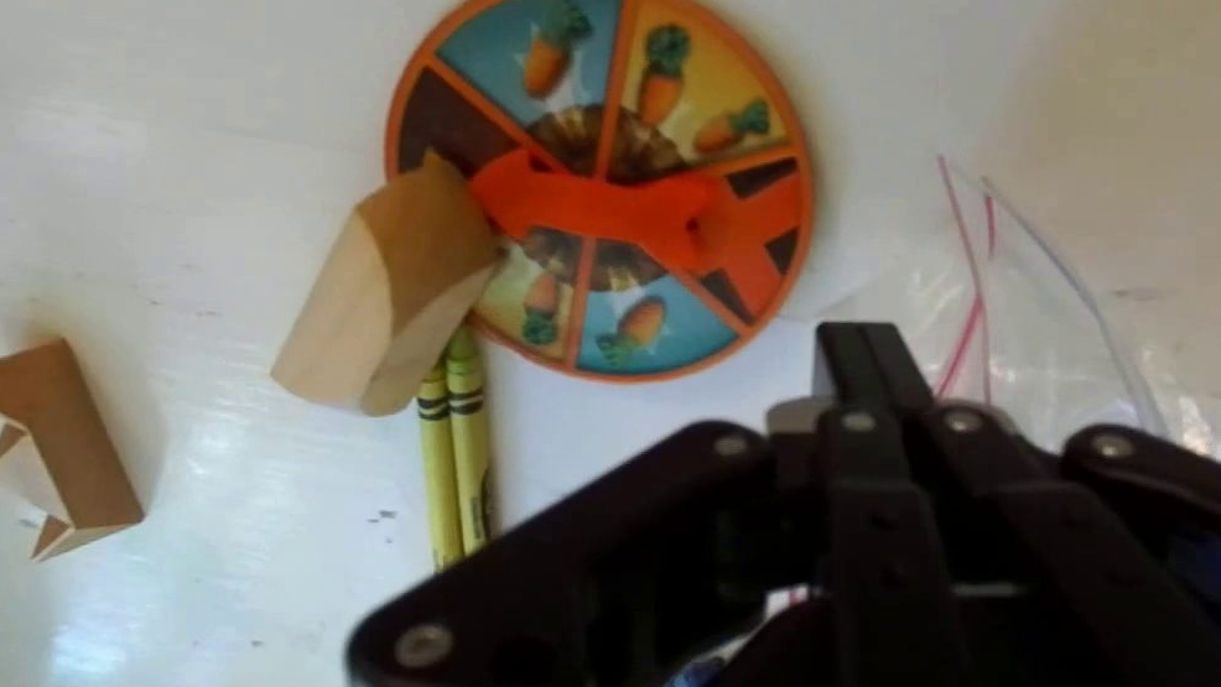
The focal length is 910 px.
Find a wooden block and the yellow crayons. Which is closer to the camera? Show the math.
Wooden block: at (385, 291), depth ≈ 18.9 cm
Yellow crayons: at (443, 459), depth ≈ 23.6 cm
Depths: 18.9 < 23.6
Closer to the camera: wooden block
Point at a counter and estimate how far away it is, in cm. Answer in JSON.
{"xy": [198, 0], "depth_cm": 19.5}
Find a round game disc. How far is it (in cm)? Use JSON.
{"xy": [582, 131], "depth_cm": 19.4}
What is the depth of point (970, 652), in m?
0.08
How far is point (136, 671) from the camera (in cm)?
30.9
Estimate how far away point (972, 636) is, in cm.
8.8
